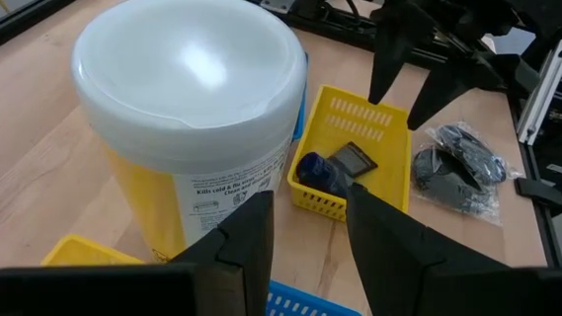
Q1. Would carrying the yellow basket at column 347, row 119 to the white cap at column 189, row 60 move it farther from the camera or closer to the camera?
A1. closer

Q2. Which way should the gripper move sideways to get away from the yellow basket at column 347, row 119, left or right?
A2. left

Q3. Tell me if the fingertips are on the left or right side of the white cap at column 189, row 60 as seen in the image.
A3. right

